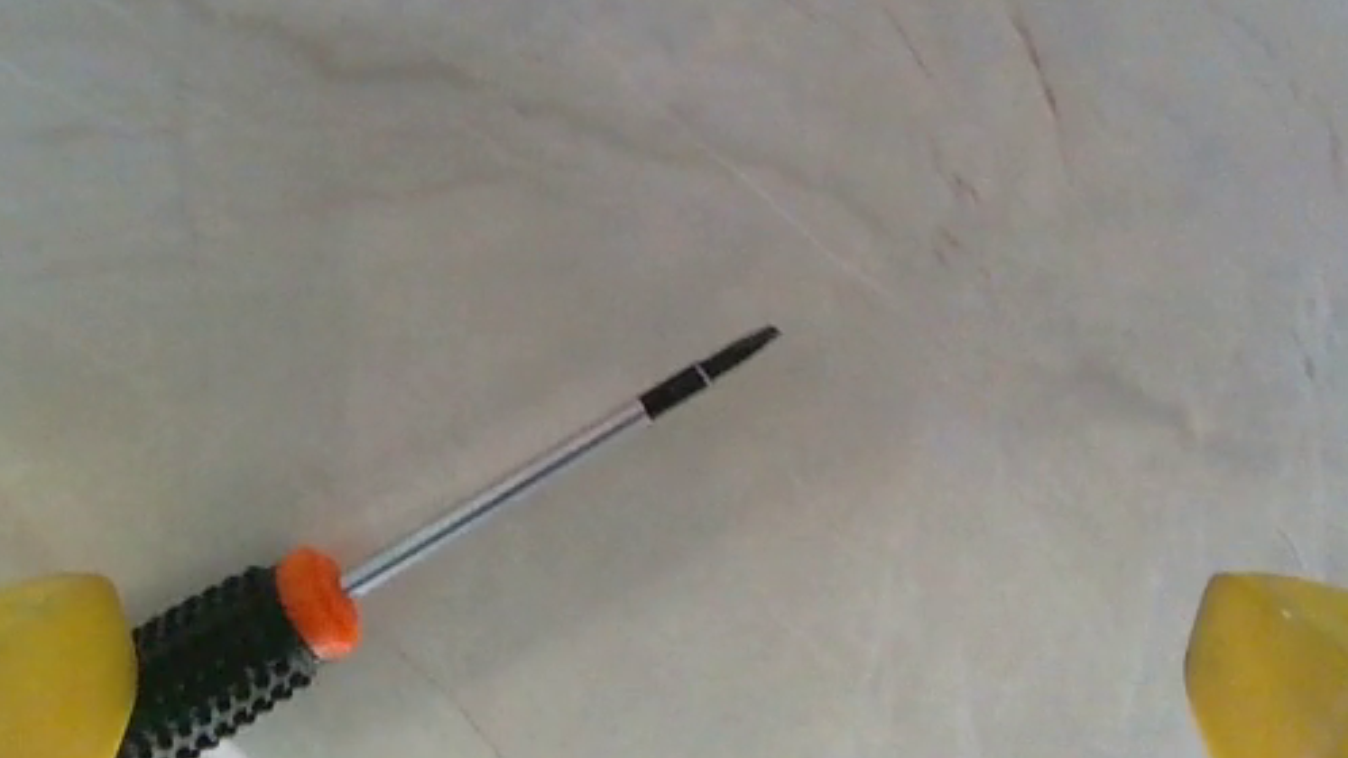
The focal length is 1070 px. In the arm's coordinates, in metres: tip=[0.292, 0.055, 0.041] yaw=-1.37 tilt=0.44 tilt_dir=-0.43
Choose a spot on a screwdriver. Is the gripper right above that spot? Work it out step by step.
Screwdriver: at (236, 648)
Going straight down, the gripper lands at: (598, 535)
Offset right in the picture ≈ -0.038 m
Offset up in the picture ≈ -0.006 m
Picture right, in the arm's axes = (cos(yaw), sin(yaw)) = (cos(-1.37), sin(-1.37)) = (0.199, -0.980)
Picture up, in the arm's axes = (-sin(yaw), cos(yaw)) = (0.980, 0.199)
Move = offset right × picture right + offset up × picture up = -0.038 × (0.199, -0.980) + (-0.006) × (0.980, 0.199) = (-0.013, 0.036) m
Target = tip + move = (0.292, 0.055) + (-0.013, 0.036) = (0.279, 0.091) m
Length of the move = √((-0.013)² + 0.036²) = 0.038 m
Lined up (within 0.02 m)? 0.038 ≥ 0.02, so no
